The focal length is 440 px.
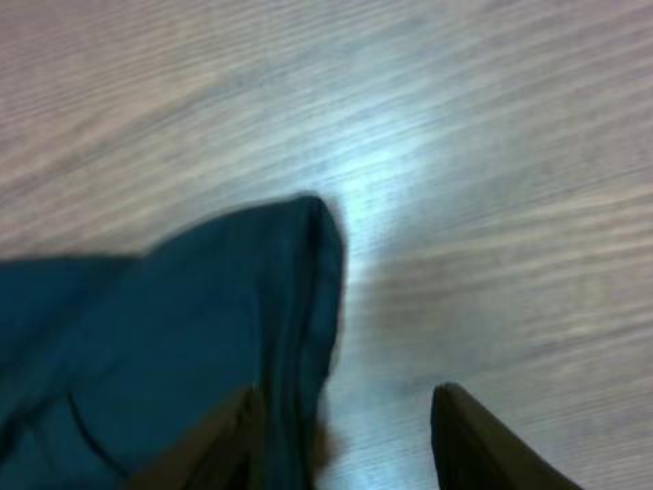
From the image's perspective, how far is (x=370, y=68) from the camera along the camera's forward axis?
242mm

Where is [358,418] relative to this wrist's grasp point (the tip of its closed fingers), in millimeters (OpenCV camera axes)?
(14, 64, 155)

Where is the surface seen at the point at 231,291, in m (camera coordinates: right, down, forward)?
(-0.051, 0.026, 0.245)

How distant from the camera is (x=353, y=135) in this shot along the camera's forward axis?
24.4 cm

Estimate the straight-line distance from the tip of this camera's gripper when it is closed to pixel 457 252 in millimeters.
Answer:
162

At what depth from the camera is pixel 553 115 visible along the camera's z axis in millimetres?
230

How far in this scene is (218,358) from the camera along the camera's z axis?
25.0 centimetres

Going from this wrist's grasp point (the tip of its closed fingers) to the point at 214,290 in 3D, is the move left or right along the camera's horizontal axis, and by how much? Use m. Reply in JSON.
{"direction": "left", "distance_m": 0.066}

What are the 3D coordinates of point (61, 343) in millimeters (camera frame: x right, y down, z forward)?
(-154, 58, 263)

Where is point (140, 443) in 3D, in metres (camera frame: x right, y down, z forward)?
(-0.108, 0.115, 0.261)

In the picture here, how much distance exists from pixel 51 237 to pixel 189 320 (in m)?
0.10

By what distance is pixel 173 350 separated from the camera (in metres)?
0.25

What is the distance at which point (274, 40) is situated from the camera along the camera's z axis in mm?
248

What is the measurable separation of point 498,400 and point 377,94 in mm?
182

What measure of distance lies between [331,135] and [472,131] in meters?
0.08

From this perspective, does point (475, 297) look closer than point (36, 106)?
Yes

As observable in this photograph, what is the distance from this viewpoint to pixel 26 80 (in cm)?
26.9

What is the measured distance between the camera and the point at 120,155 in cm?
26.3

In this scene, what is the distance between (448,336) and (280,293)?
95mm

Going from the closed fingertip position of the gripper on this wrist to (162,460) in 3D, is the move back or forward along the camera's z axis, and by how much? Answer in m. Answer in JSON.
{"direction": "back", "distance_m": 0.033}

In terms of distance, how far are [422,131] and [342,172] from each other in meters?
0.05

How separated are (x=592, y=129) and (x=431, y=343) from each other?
0.471 feet

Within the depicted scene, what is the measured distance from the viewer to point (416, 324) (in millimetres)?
243

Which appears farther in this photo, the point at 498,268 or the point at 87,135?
the point at 87,135
